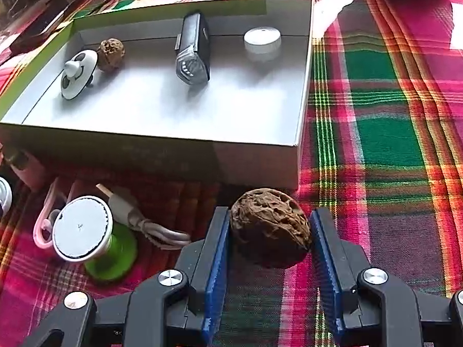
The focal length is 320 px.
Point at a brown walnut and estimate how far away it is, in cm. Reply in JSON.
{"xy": [268, 227], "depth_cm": 10.0}
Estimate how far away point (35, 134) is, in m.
0.164
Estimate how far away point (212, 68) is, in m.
0.232
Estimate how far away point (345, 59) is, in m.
0.229
